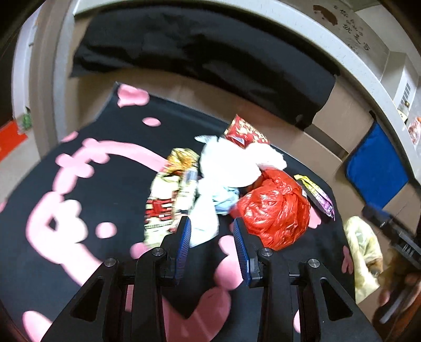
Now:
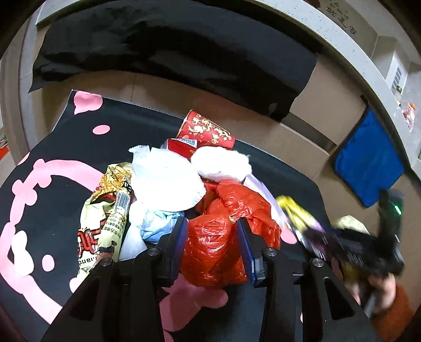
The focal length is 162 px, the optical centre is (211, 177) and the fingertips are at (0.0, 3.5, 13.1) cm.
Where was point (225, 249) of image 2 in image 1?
[279, 212]
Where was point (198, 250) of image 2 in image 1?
[261, 212]
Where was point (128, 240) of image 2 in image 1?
[198, 208]
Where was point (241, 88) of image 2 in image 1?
[277, 100]
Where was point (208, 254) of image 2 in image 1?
[268, 214]
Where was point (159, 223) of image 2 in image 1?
[225, 195]
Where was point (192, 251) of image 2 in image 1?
[255, 212]
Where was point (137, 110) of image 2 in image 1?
[184, 110]
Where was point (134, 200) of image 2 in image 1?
[200, 177]
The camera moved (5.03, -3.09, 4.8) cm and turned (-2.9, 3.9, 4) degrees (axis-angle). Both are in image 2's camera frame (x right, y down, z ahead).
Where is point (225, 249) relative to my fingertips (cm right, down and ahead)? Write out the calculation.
Same point in image 1: (279, 212)
Lens distortion: small
With the camera's turn undone = (279, 212) rotated by (2.9, -3.9, -4) degrees = (268, 198)
Disparity in y = 198 - 249 = -51 px
Pixels from centre = 198 - 177 = 21 px
Depth = (focal length * move down - pixels from centre * move ahead) / disparity = (162 * (-3.09) - 21 * 4.8) / (-51) = (-500.58 - 100.8) / (-51) = -601.38 / (-51) = 11.8 cm
Right of the camera ≈ 1.1 cm
Down from the camera ≈ 5.6 cm
Offset = (right, down, depth) - fingertips = (1.1, 5.6, 11.8) - (0.0, 3.5, 13.1) = (1.1, 2.1, -1.3) cm
Is that point where the fingertips would close? maybe
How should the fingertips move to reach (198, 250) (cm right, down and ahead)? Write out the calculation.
Same point in image 1: (261, 212)
Lens distortion: too large to triangulate
Depth ≈ 11.1 cm
Right of the camera ≈ -0.9 cm
Down from the camera ≈ 5.4 cm
Offset = (right, down, depth) - fingertips = (-0.9, 5.4, 11.1) - (0.0, 3.5, 13.1) = (-0.9, 1.9, -2.0) cm
Is that point where the fingertips would close? maybe
